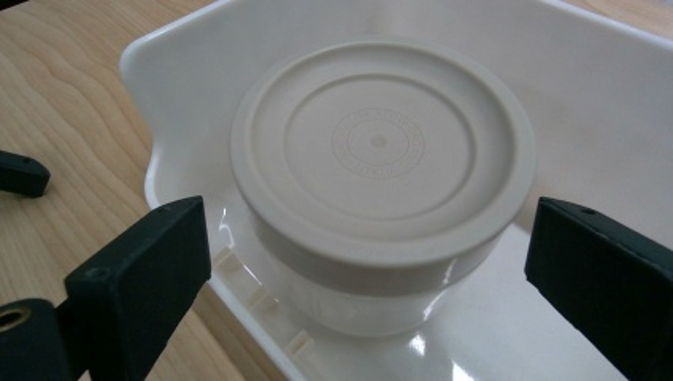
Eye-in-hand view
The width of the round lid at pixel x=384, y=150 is 75 millimeters.
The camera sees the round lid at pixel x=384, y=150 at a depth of 94 millimeters.
